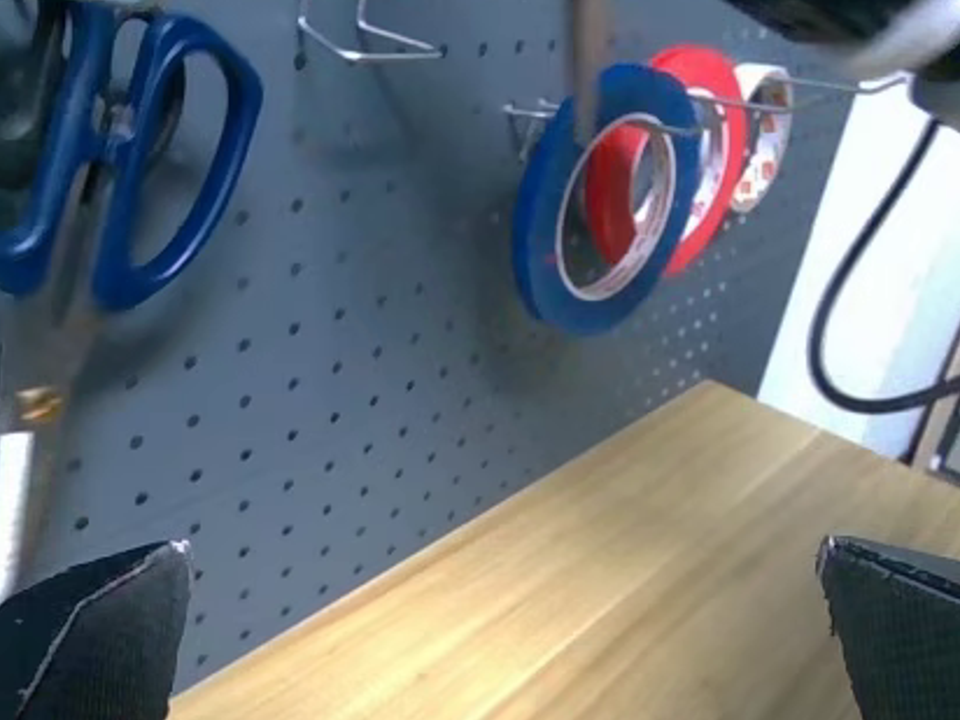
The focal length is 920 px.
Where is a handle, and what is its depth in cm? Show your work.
Position in the image: (173, 38)
Edges: (139, 303), (213, 31)
Apparent size = sqrt((213 - 139)**2 + (303 - 31)**2) = 282 px
Real size ~ 7.3 cm
Depth = focal length * real size / apparent size = 920 * 7.3 / 282 = 23.8 cm
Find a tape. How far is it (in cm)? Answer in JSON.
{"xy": [639, 96], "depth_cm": 38.6}
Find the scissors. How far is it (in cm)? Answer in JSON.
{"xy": [101, 136], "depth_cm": 22.4}
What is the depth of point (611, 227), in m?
0.43
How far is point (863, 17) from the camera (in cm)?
22.8
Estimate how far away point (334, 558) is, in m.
0.45
